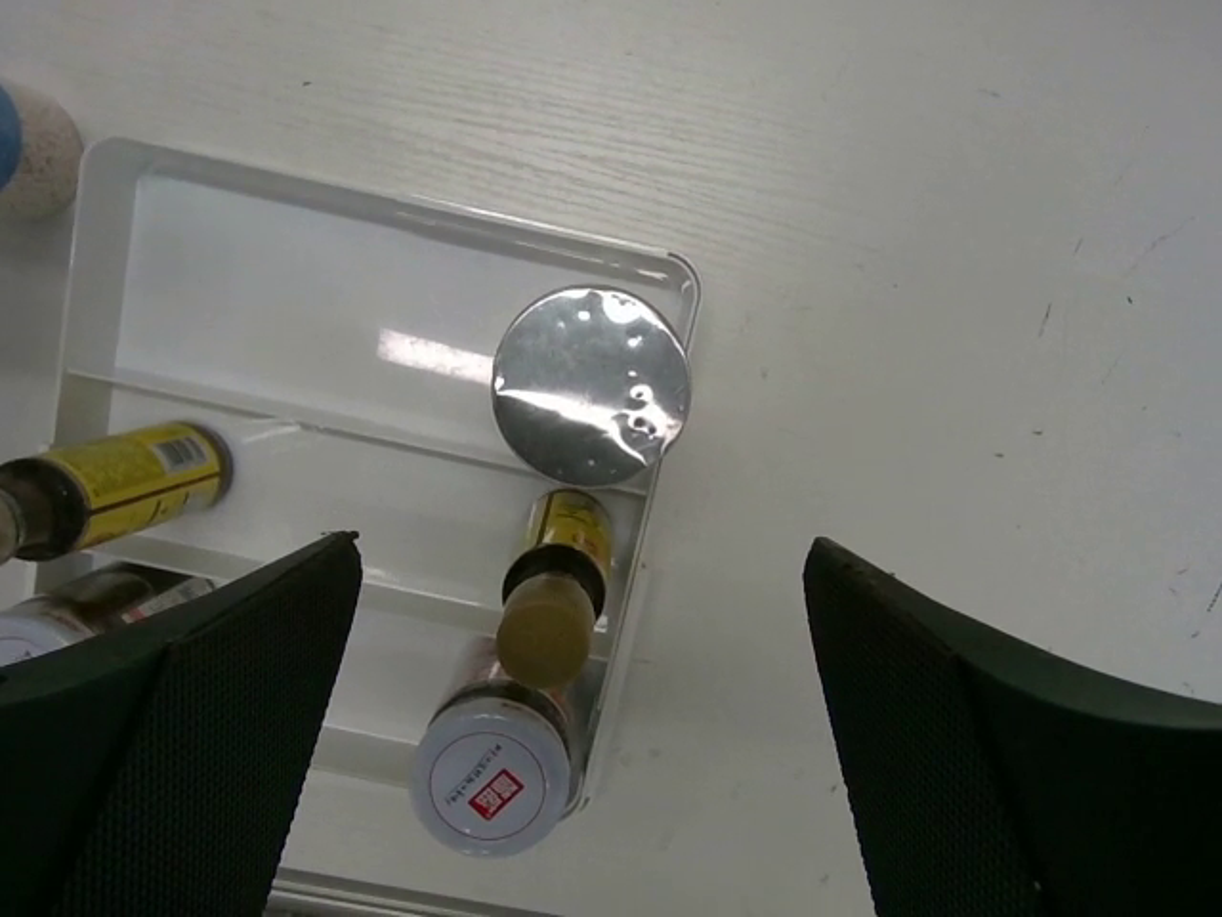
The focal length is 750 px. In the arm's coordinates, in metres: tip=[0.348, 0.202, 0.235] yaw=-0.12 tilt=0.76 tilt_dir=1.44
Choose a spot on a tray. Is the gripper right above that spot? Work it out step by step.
Tray: pixel (302, 316)
Spot straight below the gripper: (587, 496)
Gap right in the picture ~ -0.138 m
Gap up in the picture ~ 0.062 m
Picture right, in the arm's axes = (cos(yaw), sin(yaw)) = (cos(-0.12), sin(-0.12)) = (0.993, -0.120)
Picture up, in the arm's axes = (-sin(yaw), cos(yaw)) = (0.120, 0.993)
Move = gap right * picture right + gap up * picture up = -0.138 * (0.993, -0.120) + 0.062 * (0.120, 0.993) = (-0.130, 0.078) m
New position = tip + move = (0.348, 0.202) + (-0.130, 0.078) = (0.218, 0.280) m
Length of the move = sqrt((-0.130)**2 + 0.078**2) = 0.152 m
Lined up (within 0.02 m)? 0.152 >= 0.02, so no
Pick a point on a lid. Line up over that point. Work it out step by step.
Lid: pixel (592, 381)
Spot straight below the gripper: (587, 496)
Gap right in the picture ~ 0.002 m
Gap up in the picture ~ 0.033 m
Picture right, in the arm's axes = (cos(yaw), sin(yaw)) = (cos(-0.12), sin(-0.12)) = (0.993, -0.120)
Picture up, in the arm's axes = (-sin(yaw), cos(yaw)) = (0.120, 0.993)
Move = gap right * picture right + gap up * picture up = 0.002 * (0.993, -0.120) + 0.033 * (0.120, 0.993) = (0.006, 0.033) m
New position = tip + move = (0.348, 0.202) + (0.006, 0.033) = (0.354, 0.235) m
Length of the move = sqrt(0.006**2 + 0.033**2) = 0.034 m
Lined up to begin with (within 0.02 m)? 0.034 >= 0.02, so no
